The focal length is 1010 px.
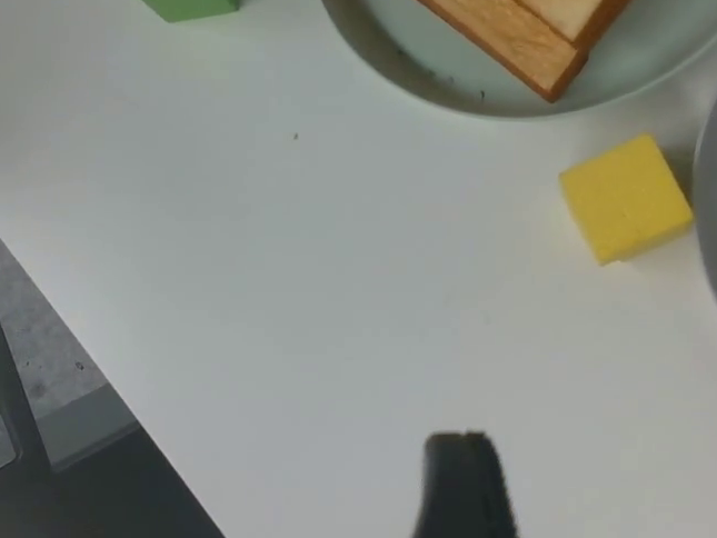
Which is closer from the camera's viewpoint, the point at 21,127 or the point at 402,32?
the point at 402,32

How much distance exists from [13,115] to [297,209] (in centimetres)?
14.9

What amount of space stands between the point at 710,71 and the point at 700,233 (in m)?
0.069

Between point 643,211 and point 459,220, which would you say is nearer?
point 643,211

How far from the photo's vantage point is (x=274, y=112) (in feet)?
1.426

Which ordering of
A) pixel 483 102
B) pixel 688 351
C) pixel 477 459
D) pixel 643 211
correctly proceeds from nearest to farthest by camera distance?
1. pixel 477 459
2. pixel 643 211
3. pixel 688 351
4. pixel 483 102

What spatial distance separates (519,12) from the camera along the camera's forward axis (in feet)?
1.297

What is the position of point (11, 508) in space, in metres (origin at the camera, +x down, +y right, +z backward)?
(0.148, -0.214, -0.615)

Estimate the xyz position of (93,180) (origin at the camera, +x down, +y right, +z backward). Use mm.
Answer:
(-40, -120, -452)

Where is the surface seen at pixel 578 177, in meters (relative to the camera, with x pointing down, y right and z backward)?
(-0.033, 0.078, -0.365)

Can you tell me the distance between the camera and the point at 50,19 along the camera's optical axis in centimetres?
46.8

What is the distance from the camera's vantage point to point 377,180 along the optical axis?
419 millimetres

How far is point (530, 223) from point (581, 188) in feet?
0.136

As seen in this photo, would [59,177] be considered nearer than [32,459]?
Yes

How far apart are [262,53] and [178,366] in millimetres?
141

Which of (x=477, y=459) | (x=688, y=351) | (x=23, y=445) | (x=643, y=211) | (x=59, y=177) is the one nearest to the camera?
(x=477, y=459)

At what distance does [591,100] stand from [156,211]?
0.623 feet

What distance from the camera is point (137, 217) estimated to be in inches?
17.50

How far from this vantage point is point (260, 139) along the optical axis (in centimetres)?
43.5

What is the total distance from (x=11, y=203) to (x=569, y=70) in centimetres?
25.6

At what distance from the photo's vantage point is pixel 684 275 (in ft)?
1.265

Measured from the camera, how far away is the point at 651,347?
385mm

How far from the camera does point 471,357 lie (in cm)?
40.1
